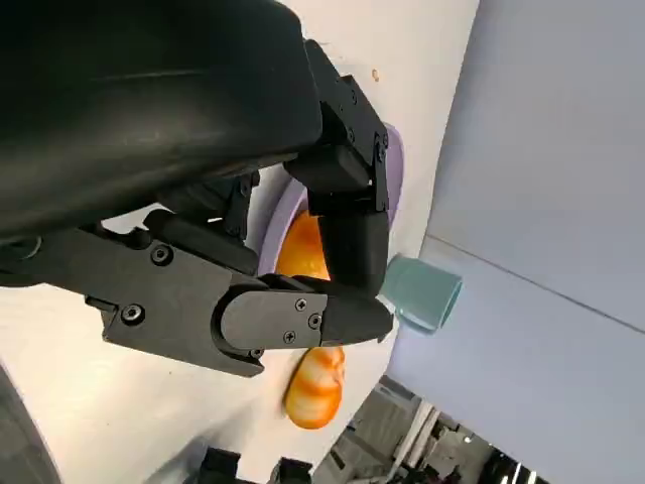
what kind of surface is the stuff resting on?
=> a white tabletop
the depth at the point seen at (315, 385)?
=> About 41.2 centimetres
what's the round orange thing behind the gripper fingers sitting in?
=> a light purple bowl or plate
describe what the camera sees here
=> A black robot gripper reaches over a white table with a purple dish holding something orange, a bread-like orange and cream item, and a pale green cup.
